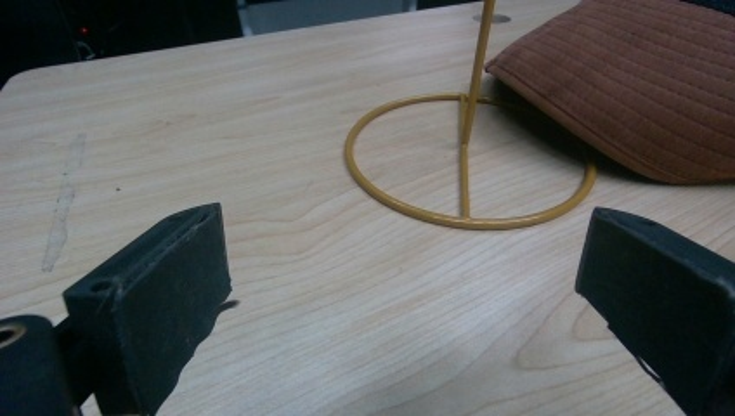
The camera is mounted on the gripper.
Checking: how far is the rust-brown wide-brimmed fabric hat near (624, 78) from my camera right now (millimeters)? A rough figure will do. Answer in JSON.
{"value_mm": 223}
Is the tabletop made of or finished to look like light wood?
Yes, it has light wood grain.
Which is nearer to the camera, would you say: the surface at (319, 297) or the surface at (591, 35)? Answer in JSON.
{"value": "surface at (319, 297)"}
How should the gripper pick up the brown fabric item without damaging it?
Pinch its edge gently and lift slowly.
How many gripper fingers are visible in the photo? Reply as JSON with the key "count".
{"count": 2}
